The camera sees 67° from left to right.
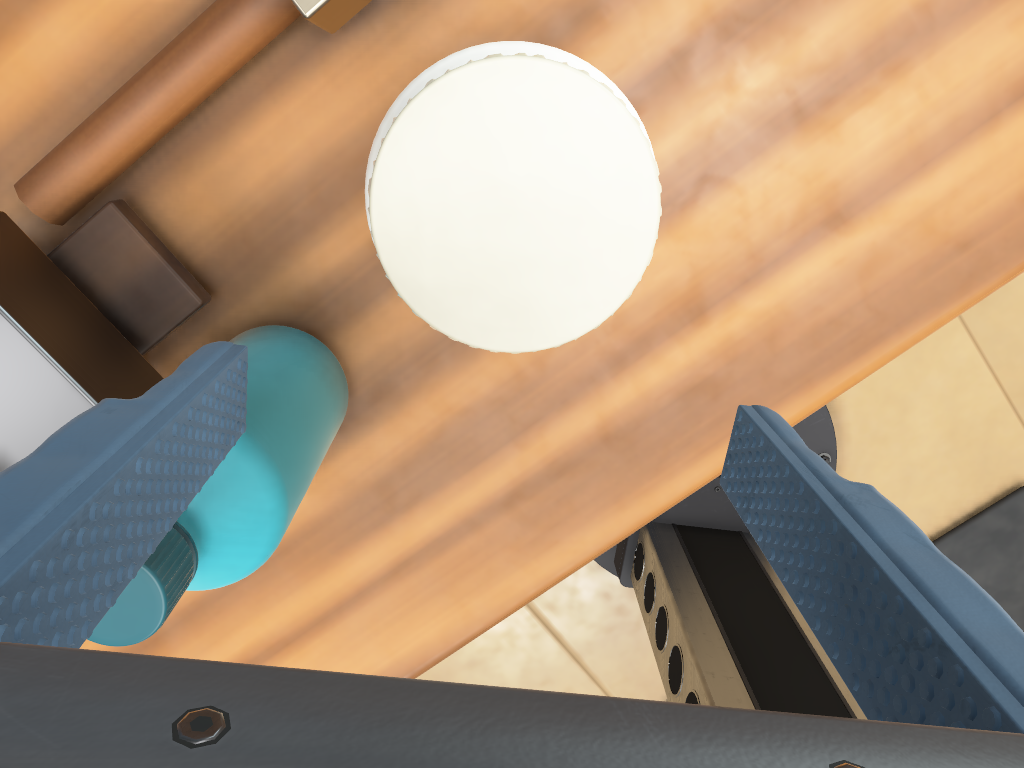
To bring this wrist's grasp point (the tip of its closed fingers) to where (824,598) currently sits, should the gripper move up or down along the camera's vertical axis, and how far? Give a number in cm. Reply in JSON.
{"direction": "down", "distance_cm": 3.3}

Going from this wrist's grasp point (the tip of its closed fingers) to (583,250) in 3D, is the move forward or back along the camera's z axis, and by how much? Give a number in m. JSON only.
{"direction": "back", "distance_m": 0.025}

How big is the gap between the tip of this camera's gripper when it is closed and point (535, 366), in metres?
0.19

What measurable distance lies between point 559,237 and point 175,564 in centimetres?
14.9

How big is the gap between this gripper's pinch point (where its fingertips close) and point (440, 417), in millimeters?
203

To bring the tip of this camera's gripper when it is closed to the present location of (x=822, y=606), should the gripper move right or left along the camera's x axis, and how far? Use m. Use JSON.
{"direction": "right", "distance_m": 0.065}

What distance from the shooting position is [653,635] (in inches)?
42.83

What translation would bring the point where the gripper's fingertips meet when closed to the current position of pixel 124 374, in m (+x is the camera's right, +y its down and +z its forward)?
(-0.159, -0.013, 0.122)

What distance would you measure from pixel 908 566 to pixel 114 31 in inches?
14.83

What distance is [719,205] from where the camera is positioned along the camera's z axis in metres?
0.38

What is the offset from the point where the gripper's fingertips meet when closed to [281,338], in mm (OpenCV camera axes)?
(-103, -30, 158)

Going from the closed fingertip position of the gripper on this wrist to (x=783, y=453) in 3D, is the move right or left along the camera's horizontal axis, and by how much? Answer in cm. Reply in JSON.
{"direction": "right", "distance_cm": 6.7}

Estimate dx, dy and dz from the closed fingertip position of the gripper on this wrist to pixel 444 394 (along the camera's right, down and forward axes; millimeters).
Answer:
(-30, -3, 196)

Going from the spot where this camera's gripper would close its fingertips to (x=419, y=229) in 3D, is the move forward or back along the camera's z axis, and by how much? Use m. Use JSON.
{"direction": "back", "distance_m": 0.027}

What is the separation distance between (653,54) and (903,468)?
124.4cm

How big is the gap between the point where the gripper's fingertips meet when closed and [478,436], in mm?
205

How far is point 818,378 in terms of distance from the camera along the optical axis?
1.333 feet

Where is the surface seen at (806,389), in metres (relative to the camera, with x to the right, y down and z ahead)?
(0.154, 0.003, 0.408)

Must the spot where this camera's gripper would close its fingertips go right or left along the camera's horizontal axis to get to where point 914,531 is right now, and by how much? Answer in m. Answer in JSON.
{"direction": "right", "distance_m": 0.081}

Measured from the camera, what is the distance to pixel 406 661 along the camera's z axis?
0.46 m
